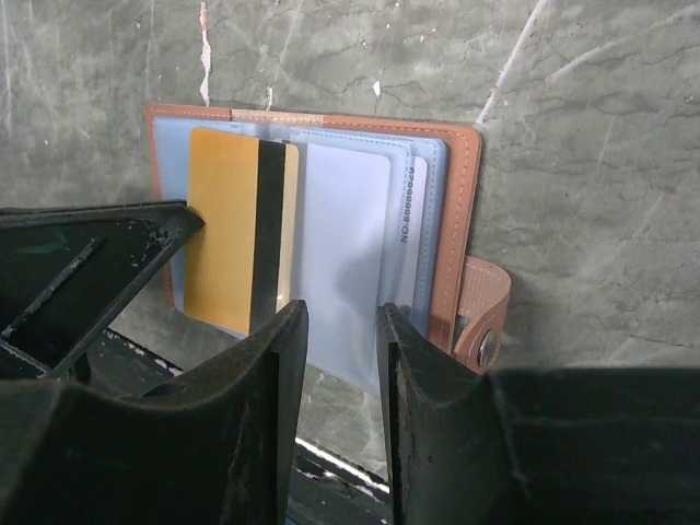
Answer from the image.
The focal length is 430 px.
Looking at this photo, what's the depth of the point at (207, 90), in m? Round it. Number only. 0.18
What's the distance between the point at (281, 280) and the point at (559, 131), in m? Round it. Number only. 0.11
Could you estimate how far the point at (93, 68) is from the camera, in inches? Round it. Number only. 9
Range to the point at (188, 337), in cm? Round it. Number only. 24
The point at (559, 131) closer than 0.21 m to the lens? yes
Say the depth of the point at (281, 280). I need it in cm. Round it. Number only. 18
